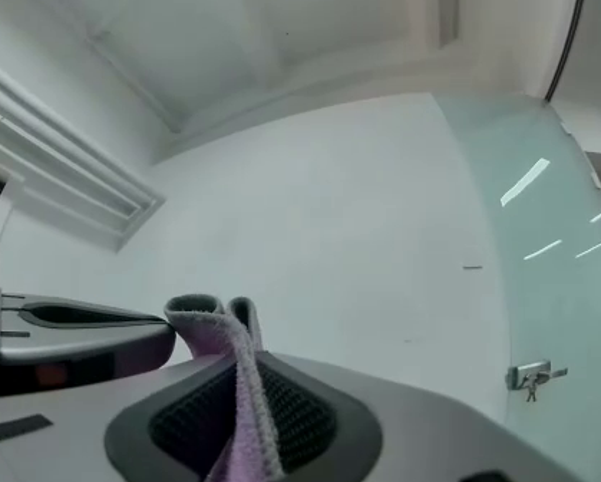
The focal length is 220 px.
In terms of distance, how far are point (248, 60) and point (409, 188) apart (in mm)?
1635

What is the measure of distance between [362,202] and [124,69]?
217.4cm

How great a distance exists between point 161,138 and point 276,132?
48.37 inches

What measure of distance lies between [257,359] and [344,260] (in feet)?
2.781

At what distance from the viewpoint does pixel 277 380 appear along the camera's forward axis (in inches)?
3.28

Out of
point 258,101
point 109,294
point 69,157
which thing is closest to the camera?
point 69,157

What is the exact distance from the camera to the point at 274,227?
3.438 ft

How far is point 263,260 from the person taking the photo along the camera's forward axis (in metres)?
1.005

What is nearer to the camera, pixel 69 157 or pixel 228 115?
pixel 69 157

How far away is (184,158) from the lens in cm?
146.2

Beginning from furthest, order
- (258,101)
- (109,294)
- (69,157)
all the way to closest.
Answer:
1. (258,101)
2. (109,294)
3. (69,157)

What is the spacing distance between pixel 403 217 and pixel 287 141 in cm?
76.1

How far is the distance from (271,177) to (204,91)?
1342mm

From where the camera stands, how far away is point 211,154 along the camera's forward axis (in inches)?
54.08

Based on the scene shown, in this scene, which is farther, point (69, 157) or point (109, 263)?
point (109, 263)

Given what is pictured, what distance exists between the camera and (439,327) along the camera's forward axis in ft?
2.427

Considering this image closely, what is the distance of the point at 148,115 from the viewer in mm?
1510

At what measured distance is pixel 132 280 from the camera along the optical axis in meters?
1.172

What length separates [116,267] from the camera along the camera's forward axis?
4.125 feet

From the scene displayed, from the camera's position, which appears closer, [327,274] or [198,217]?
[327,274]

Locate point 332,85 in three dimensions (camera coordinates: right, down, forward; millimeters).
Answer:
(277, -1140, 1447)

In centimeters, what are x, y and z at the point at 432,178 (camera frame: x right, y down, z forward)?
(60.6, -28.0, 94.0)

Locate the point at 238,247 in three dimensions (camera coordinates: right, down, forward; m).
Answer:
(-0.309, 0.032, 1.061)
